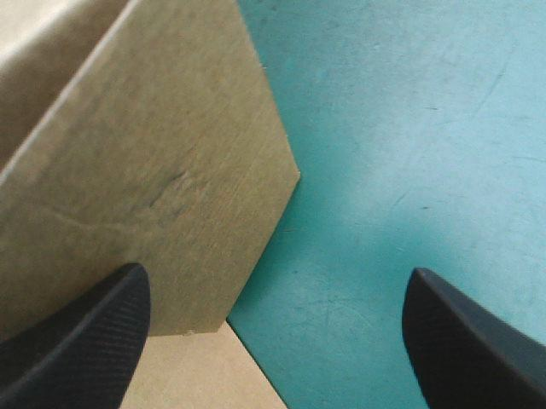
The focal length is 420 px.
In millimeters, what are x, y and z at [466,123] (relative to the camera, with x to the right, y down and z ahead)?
(106, -34, 232)

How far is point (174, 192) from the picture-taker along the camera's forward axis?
12.7cm

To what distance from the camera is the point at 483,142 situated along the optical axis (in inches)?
9.00

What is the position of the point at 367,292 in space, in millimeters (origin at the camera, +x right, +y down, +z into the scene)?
(54, 62, 240)

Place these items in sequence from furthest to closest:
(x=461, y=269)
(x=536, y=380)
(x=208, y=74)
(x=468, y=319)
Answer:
1. (x=461, y=269)
2. (x=208, y=74)
3. (x=468, y=319)
4. (x=536, y=380)

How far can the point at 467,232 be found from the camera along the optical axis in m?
0.227

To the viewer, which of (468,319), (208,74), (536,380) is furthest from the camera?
(208,74)

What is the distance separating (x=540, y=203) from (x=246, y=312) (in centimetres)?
17.4

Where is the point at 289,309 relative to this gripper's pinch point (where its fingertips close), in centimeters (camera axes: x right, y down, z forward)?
(0.9, 4.3, 13.1)

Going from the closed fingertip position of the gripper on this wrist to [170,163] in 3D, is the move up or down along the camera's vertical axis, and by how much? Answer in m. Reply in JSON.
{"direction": "up", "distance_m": 0.038}

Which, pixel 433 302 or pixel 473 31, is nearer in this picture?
pixel 433 302

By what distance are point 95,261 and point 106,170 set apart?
0.087 feet

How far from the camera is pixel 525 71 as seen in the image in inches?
8.85

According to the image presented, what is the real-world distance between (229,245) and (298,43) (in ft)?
0.464

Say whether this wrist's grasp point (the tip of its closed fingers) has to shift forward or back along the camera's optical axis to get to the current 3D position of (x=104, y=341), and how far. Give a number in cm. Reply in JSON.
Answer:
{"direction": "back", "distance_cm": 2.8}

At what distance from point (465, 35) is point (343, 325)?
17.6 centimetres

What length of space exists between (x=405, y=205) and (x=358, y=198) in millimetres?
26

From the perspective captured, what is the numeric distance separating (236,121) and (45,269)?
7.2cm

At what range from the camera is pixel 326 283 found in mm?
248

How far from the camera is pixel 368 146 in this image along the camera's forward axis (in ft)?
0.811

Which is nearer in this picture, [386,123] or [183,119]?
[183,119]

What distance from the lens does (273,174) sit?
20.2cm

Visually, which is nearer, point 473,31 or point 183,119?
point 183,119

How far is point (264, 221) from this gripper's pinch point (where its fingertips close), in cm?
10.6

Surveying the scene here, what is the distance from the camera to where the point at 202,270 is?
0.589 ft

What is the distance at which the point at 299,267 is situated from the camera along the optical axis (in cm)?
25.4

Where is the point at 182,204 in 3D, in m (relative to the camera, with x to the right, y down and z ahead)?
(-0.029, 0.006, 0.135)
